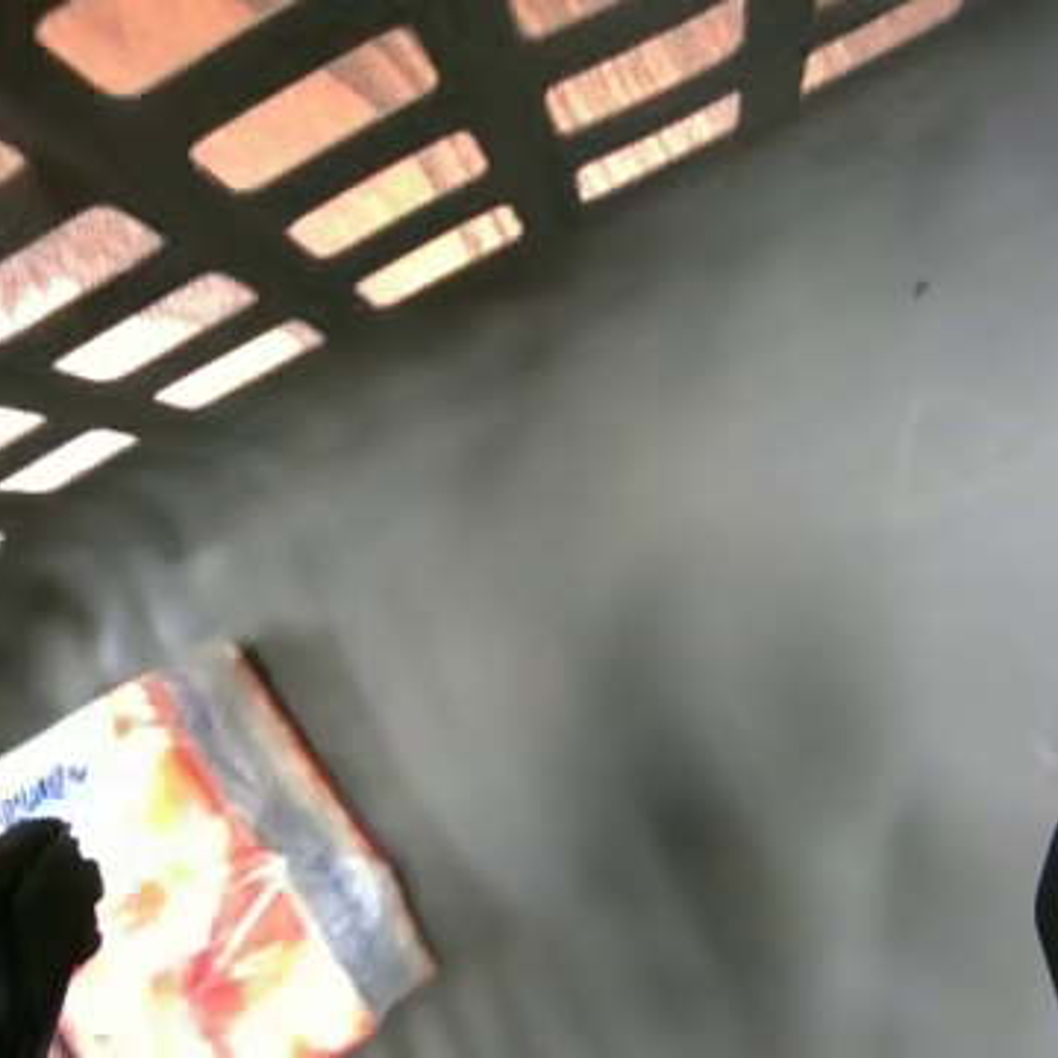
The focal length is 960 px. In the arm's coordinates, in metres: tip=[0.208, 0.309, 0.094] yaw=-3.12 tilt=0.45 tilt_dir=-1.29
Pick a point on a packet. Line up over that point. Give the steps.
Packet: at (198, 886)
Spot straight below the gripper: (614, 708)
Gap right in the image ≈ -0.063 m
Gap up in the image ≈ -0.023 m
Image right, in the arm's axes = (cos(yaw), sin(yaw)) = (cos(-3.12), sin(-3.12)) = (-1.000, -0.022)
Image up, in the arm's axes = (-sin(yaw), cos(yaw)) = (0.022, -1.000)
Move = gap right × image right + gap up × image up = -0.063 × (-1.000, -0.022) + (-0.023) × (0.022, -1.000) = (0.062, 0.024) m
New position = tip + move = (0.208, 0.309) + (0.062, 0.024) = (0.270, 0.333) m
Length of the move = √(0.062² + 0.024²) = 0.066 m
Lined up already (within 0.02 m)? 0.066 ≥ 0.02, so no
